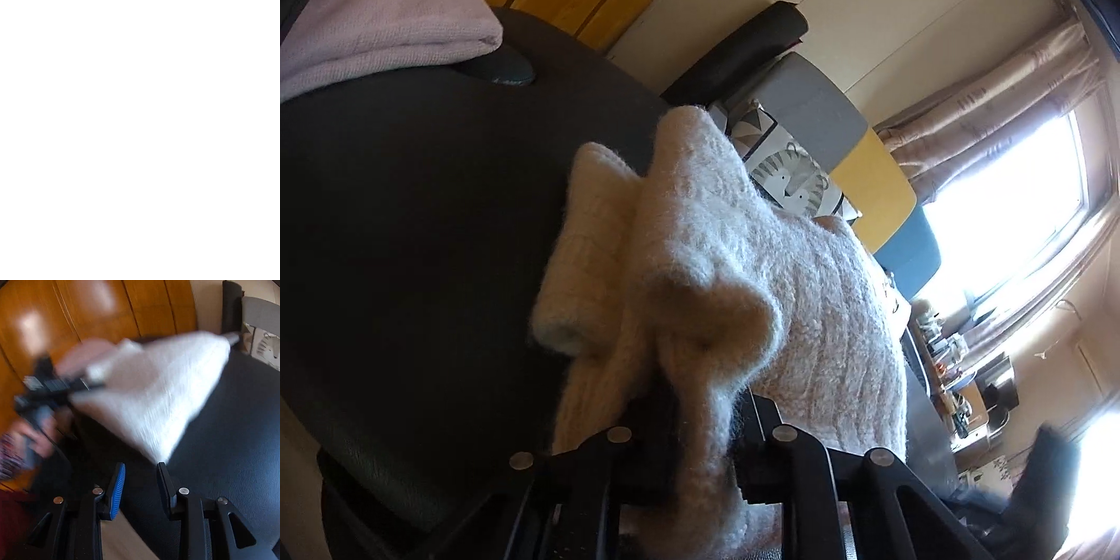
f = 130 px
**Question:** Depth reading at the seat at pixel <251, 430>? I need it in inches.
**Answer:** 6.0 inches

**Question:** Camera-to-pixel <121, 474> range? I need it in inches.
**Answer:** 3.8 inches

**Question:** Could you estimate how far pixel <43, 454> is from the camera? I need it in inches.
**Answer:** 7.5 inches

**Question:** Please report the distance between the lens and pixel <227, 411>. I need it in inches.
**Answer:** 7.5 inches

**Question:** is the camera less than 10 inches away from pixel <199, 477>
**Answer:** yes

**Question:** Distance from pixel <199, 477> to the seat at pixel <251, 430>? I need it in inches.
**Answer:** 4.6 inches

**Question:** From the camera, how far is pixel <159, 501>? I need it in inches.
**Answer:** 5.2 inches

